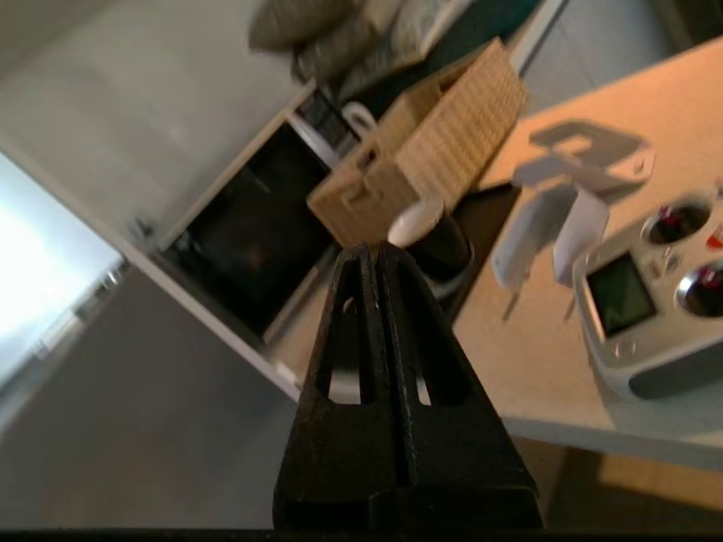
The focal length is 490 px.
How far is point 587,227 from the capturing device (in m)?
0.54

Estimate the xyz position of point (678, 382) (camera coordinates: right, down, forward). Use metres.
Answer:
(0.240, 0.085, 0.380)

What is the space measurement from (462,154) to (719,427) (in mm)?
557

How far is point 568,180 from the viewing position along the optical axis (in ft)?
1.95

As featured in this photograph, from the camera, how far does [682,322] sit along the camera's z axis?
13.97 inches

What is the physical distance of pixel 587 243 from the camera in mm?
534

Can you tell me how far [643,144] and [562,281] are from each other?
23.0 centimetres

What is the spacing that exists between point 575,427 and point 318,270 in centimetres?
64.4

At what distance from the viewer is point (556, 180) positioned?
2.162ft

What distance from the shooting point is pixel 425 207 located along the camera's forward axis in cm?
66.2

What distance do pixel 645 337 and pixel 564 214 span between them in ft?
0.85

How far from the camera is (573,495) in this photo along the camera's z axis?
122.2 cm

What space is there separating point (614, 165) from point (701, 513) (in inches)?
33.78

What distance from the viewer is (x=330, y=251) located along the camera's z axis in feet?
3.34

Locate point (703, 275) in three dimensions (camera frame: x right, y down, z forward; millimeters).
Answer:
(248, 3, 365)

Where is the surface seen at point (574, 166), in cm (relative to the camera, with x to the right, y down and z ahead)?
(25.1, -12.4, 58.9)

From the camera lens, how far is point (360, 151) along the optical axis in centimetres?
93.7

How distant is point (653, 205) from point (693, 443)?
283mm
